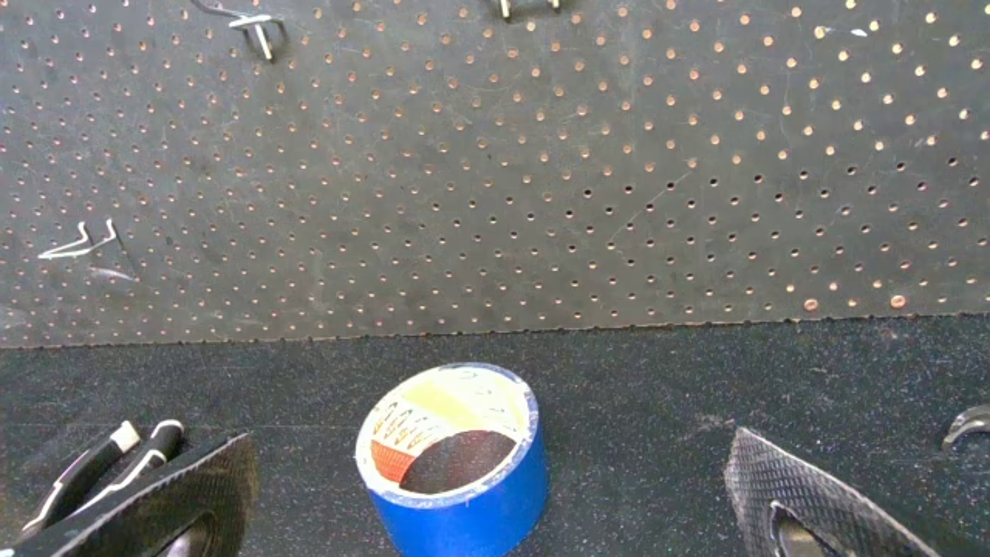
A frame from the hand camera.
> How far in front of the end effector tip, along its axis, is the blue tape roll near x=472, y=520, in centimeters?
Approx. 6.6 centimeters.
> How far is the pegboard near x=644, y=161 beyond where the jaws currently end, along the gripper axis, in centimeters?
Approx. 23.8 centimeters.
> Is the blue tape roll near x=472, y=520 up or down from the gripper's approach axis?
Down.
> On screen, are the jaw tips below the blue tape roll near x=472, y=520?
No.
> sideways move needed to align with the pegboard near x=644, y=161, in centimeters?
Right by 8.8 centimeters.
